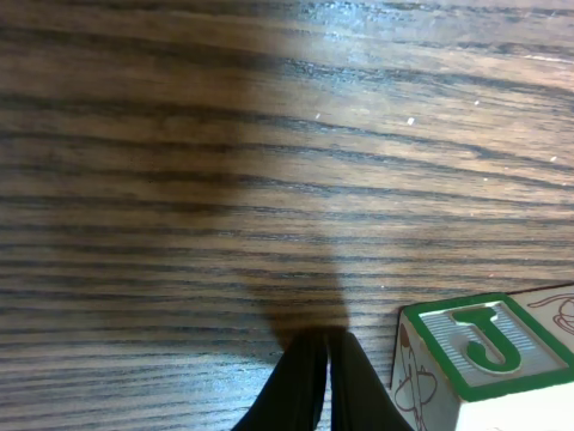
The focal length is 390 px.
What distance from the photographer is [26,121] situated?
6.7cm

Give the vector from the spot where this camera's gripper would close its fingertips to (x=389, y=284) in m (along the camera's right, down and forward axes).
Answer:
(0.019, -0.017, -0.003)

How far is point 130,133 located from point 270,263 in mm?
38

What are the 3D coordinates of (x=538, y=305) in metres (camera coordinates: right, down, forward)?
(0.064, 0.023, 0.094)

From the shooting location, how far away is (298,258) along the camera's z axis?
0.280ft

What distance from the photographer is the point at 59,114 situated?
0.07 meters

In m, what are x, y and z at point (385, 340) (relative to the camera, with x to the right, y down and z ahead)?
(0.026, 0.032, 0.099)

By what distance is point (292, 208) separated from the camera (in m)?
0.08

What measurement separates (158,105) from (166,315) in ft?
0.14

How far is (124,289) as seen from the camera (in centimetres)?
8.2

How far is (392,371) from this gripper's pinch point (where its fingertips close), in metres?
0.03

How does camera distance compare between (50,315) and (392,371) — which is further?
(392,371)

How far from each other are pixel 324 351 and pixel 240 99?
0.200 ft

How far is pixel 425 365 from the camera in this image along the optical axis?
0.08 meters

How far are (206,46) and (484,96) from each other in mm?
55

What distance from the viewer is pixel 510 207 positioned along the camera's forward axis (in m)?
0.09

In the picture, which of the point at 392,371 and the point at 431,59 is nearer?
the point at 431,59

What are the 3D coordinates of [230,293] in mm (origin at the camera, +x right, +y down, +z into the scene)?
(-12, 17, 86)

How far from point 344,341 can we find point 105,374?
2.14 inches

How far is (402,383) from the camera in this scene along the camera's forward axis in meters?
0.10

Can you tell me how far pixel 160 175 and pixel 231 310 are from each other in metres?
0.03

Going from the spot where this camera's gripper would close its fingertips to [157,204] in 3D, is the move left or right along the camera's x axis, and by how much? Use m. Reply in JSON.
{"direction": "left", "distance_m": 0.030}

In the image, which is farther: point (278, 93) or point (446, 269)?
point (446, 269)

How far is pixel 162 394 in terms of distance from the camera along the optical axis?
0.10 metres
